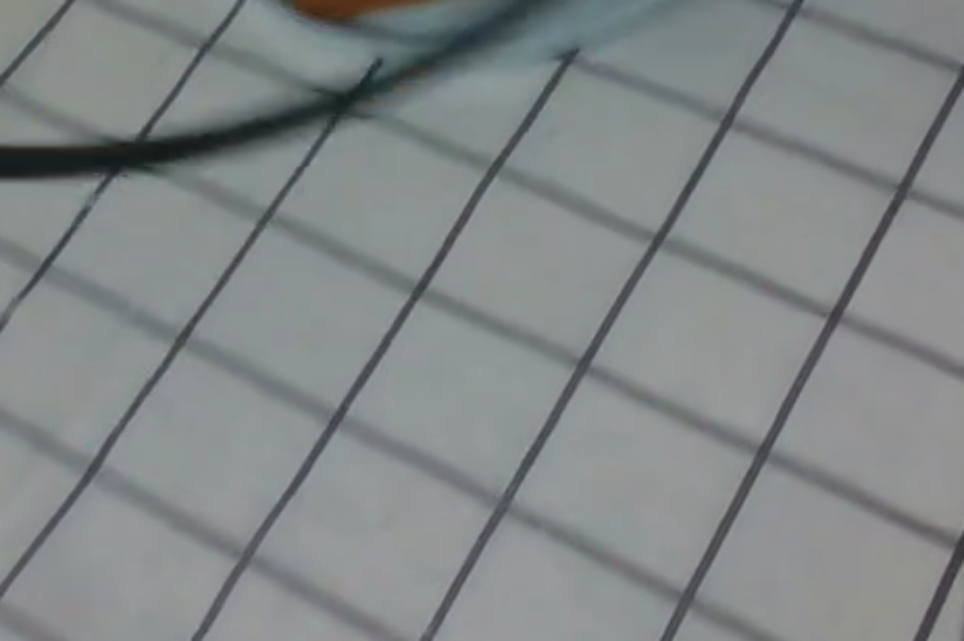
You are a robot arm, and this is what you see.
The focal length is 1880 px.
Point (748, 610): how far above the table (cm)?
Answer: ~0.0 cm
